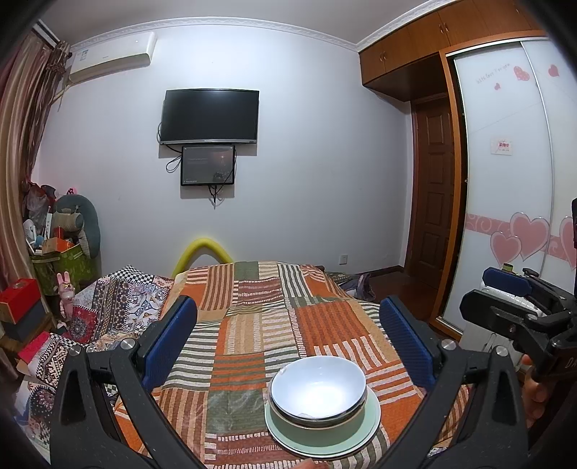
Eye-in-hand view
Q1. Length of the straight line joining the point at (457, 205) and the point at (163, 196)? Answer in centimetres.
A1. 203 centimetres.

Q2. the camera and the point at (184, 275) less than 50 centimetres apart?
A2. No.

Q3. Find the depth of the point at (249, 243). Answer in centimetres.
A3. 176 centimetres.

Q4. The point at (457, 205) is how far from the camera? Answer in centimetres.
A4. 110 centimetres.

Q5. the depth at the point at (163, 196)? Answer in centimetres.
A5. 145 centimetres.

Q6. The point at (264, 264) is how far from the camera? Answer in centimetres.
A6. 101 centimetres.

